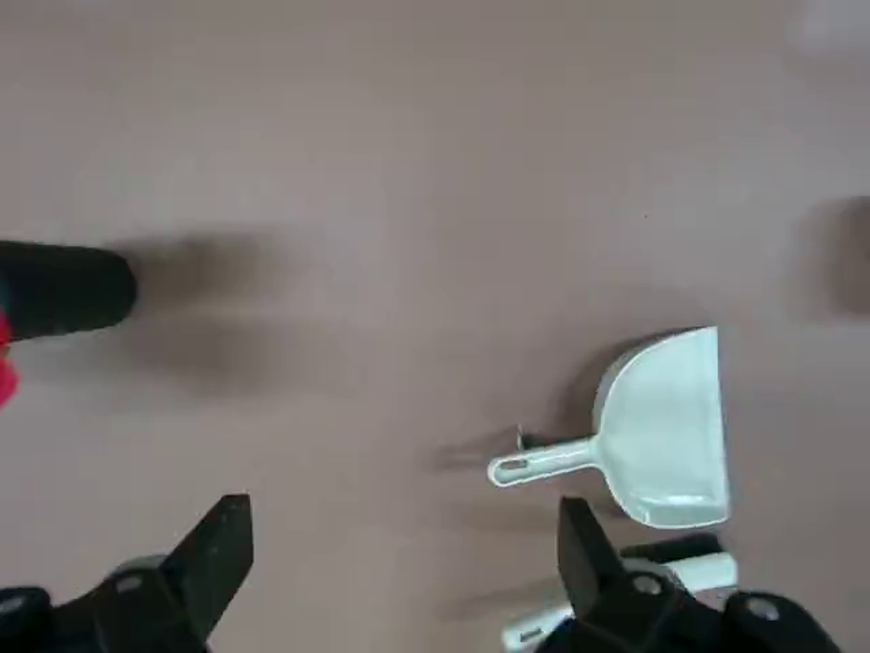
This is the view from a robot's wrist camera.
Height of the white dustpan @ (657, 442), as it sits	0.061 metres
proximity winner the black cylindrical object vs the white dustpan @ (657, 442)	the black cylindrical object
